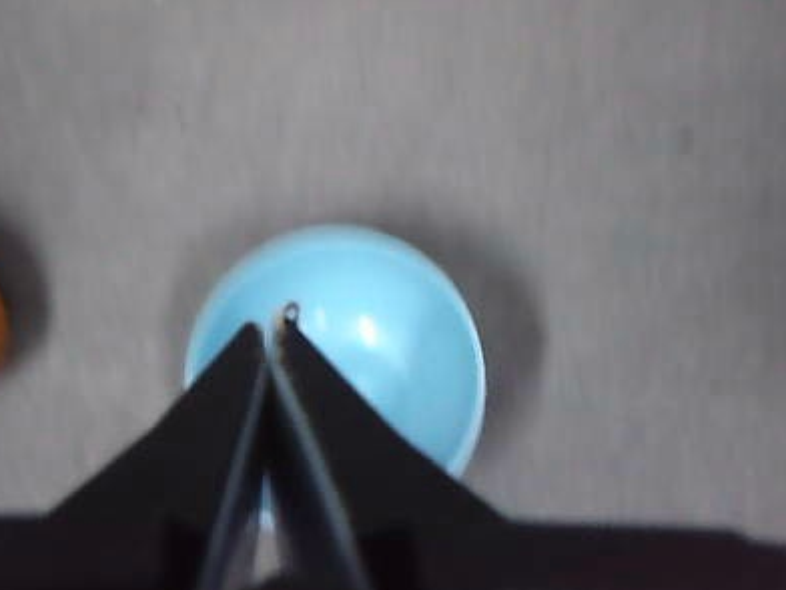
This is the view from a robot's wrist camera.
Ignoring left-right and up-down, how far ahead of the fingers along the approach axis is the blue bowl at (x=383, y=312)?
22.7 cm
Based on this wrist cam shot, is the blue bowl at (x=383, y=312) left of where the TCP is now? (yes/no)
no
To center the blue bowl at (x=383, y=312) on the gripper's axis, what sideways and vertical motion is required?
right by 4.7 cm, down by 12.7 cm
